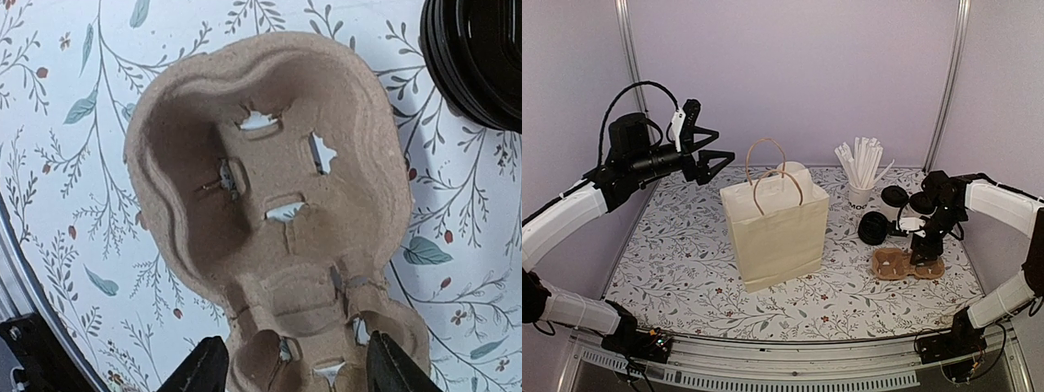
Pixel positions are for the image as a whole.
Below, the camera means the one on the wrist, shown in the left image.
the cup carrier seen at [271, 183] relative offset (hand frame): Left: 1.1 centimetres, then up: 2.3 centimetres, then forward: 8.2 centimetres.
